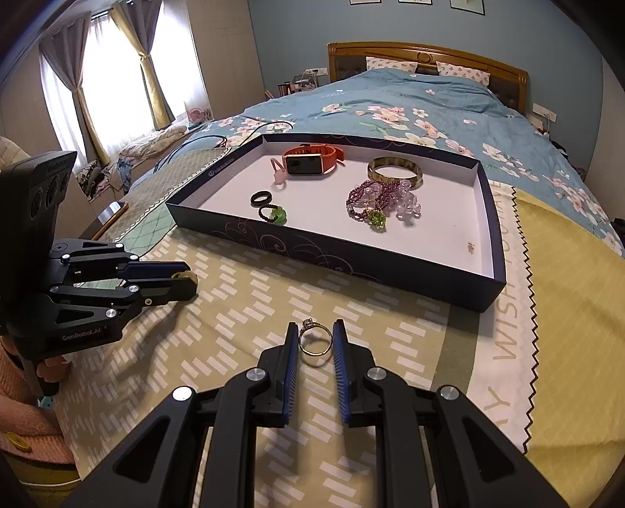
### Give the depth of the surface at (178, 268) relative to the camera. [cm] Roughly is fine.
about 17 centimetres

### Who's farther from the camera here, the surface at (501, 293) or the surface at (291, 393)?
the surface at (501, 293)

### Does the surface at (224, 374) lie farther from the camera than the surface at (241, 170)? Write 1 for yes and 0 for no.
0

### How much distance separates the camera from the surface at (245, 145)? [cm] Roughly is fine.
about 29 centimetres

